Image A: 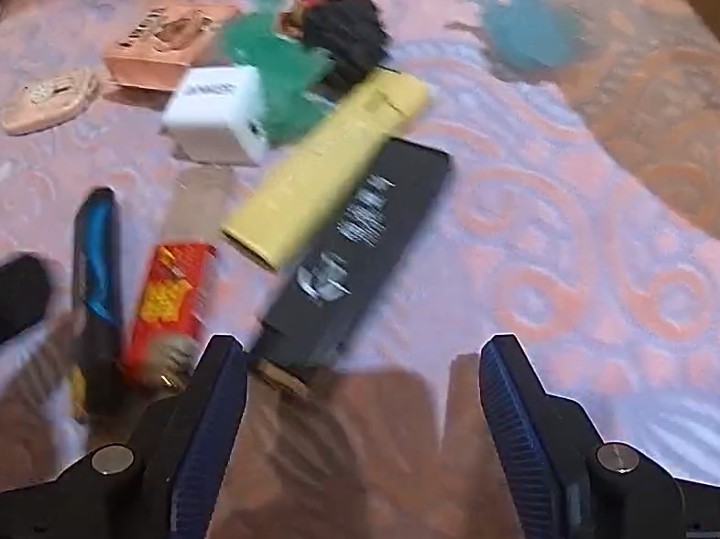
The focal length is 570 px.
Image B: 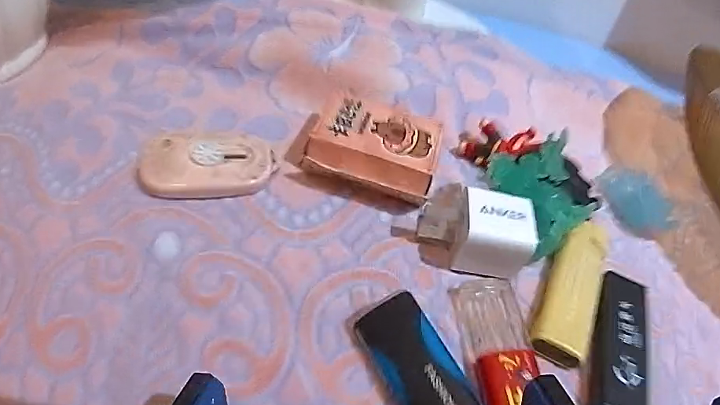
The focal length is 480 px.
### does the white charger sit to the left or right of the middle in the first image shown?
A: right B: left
B

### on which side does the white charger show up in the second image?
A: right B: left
A

